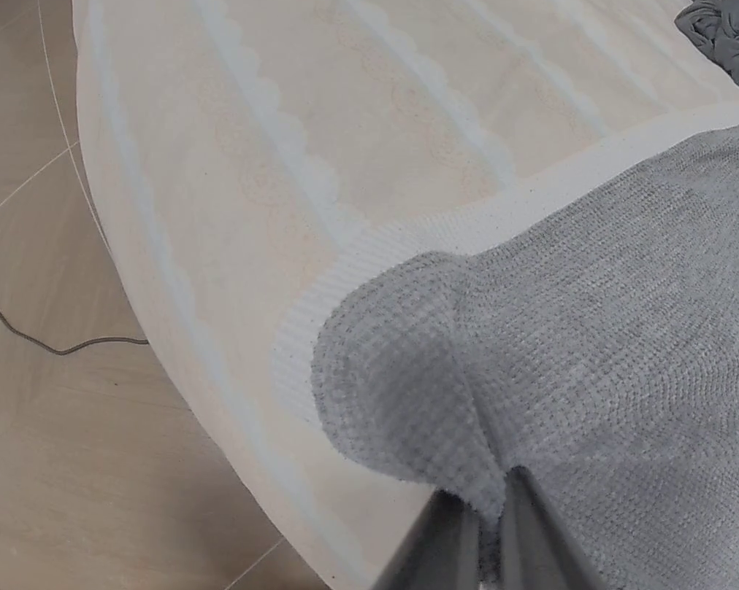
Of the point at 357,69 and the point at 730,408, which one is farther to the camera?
the point at 357,69

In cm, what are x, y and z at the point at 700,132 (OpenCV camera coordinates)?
(21.4, -11.0, 17.3)

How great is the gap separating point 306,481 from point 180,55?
0.221m

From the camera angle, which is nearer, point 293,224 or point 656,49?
point 293,224

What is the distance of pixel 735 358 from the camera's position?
115 millimetres

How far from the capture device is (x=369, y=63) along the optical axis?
0.581 feet

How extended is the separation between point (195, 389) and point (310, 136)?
12.1 cm

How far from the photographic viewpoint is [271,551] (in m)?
0.484

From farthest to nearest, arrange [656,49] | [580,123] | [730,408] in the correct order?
[656,49], [580,123], [730,408]

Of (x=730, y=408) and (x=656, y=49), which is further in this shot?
(x=656, y=49)

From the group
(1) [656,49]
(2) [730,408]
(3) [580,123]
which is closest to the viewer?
(2) [730,408]

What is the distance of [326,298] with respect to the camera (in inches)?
5.53

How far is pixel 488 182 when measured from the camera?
158 millimetres

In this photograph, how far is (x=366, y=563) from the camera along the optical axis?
0.132m

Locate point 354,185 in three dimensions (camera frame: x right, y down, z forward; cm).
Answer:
(-0.7, -4.5, 15.7)

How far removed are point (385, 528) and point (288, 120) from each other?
17.3cm

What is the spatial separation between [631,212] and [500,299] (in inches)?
3.55

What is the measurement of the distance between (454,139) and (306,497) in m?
0.163

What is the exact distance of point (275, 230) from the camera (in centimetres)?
15.4

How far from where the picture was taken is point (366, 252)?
0.144 meters

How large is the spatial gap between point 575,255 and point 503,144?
0.216 ft

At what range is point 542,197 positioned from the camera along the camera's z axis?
0.510ft

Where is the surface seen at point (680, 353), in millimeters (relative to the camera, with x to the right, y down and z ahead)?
(122, 26, 118)
